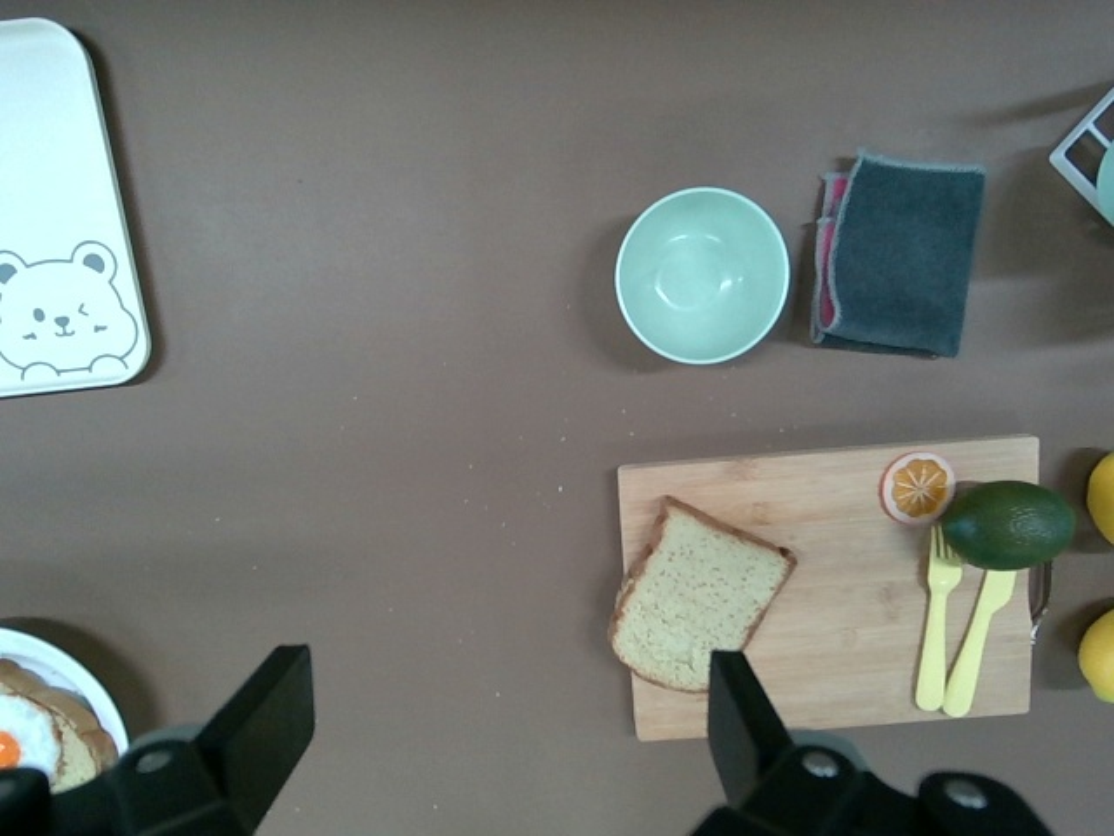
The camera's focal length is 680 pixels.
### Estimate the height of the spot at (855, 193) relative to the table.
About 1.6 cm.

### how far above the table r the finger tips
About 38.1 cm.

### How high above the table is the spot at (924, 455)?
About 1.8 cm.

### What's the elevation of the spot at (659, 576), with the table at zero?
About 3.3 cm.

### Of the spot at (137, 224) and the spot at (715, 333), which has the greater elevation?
The spot at (715, 333).

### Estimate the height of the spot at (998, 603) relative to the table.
About 1.9 cm.

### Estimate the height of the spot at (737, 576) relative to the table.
About 3.2 cm.

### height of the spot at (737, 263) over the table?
About 2.4 cm.

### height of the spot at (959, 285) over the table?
About 1.6 cm.

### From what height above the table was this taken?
About 53.2 cm.

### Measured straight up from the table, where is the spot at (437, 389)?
About 0.0 cm.

